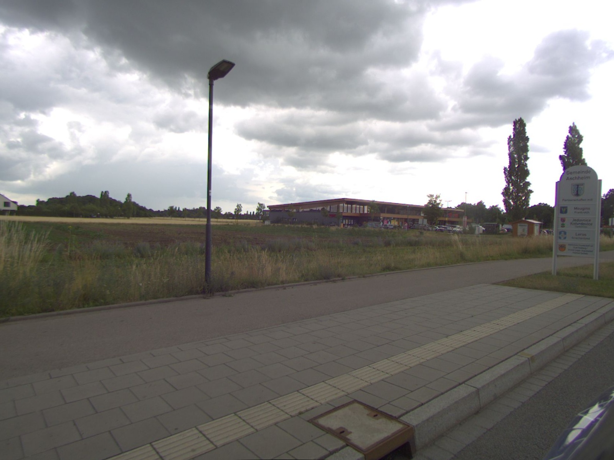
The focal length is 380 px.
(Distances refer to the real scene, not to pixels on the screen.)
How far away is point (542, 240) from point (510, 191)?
145 feet

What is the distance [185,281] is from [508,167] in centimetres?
6314

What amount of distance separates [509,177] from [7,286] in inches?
2584

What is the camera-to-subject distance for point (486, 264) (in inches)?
545

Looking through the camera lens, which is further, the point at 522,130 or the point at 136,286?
the point at 522,130

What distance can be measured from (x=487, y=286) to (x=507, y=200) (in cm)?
5853

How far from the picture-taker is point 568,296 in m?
7.56

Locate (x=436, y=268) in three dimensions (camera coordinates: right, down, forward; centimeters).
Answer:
(400, 116, 1213)

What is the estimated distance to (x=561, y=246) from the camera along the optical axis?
11.0 m

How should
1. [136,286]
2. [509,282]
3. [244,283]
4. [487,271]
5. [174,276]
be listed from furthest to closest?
[487,271] → [509,282] → [244,283] → [174,276] → [136,286]

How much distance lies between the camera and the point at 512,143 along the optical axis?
60.7 metres

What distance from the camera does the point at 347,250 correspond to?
22.2 metres

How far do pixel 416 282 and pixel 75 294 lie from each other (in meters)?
7.08

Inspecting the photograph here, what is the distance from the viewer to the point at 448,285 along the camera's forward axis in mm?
8823

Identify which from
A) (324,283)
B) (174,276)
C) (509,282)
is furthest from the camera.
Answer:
(509,282)

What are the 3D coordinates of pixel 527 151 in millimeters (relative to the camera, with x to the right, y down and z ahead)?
(32947, -11292, 59259)

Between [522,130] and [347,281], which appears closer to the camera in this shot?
[347,281]

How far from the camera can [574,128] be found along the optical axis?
181 ft

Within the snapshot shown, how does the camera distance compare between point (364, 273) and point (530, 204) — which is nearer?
point (364, 273)

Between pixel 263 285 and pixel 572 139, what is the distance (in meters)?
60.6

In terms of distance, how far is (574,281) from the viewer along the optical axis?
332 inches

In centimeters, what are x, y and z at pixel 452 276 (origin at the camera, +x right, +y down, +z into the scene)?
(386, 119, 1044)

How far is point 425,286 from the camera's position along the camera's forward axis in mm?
8697
